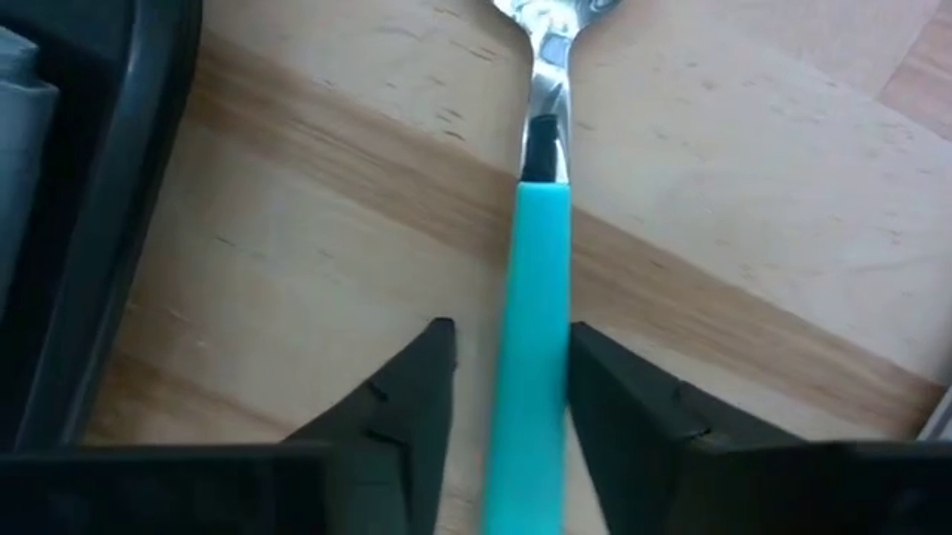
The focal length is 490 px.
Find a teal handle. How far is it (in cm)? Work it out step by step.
Position in the image: (527, 440)
Opposite edges: (499, 357), (566, 360)
Apparent span = sqrt((566 - 499)**2 + (360 - 357)**2) = 67 px
Real span ~ 1.3 cm
Depth = focal length * real span / apparent span = 490 * 1.3 / 67 = 9.5 cm
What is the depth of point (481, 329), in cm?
10.6
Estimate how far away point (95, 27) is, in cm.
9.1
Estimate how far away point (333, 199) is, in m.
0.100
